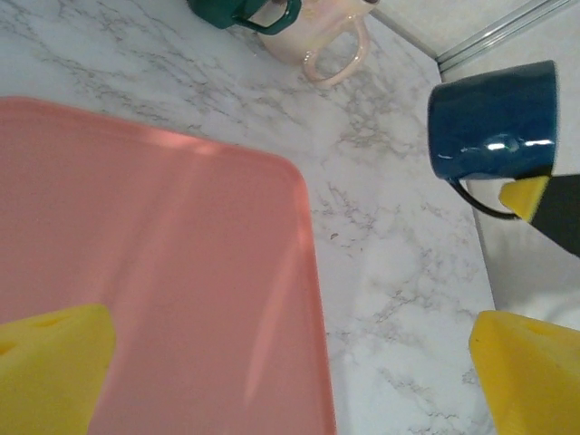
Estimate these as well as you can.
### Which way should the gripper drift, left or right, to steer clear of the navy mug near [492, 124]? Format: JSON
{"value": "left"}

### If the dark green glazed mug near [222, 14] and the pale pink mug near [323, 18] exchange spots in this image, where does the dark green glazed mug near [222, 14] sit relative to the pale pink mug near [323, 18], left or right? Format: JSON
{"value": "right"}

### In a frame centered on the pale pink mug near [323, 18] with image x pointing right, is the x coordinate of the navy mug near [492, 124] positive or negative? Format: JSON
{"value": "positive"}

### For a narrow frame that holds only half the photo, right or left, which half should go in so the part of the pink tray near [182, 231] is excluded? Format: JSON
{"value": "right"}

